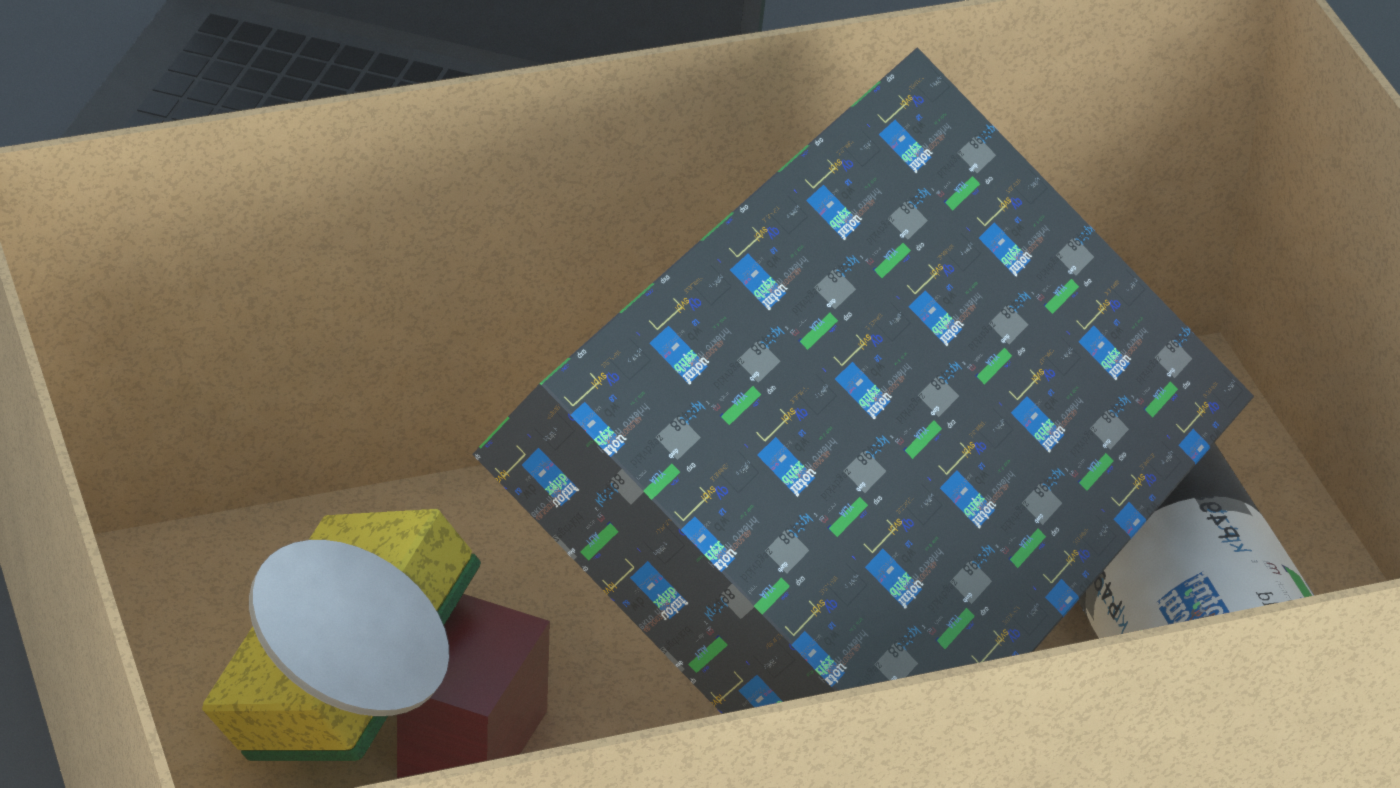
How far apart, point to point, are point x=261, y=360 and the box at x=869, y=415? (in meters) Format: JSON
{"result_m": 0.32}
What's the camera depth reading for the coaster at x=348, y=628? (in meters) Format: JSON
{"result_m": 1.61}
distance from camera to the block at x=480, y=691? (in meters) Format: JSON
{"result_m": 1.66}
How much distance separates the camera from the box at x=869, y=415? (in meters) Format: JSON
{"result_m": 1.57}
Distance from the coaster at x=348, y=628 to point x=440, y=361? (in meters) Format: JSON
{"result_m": 0.22}
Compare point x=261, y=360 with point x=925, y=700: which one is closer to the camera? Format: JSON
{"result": "point x=925, y=700"}
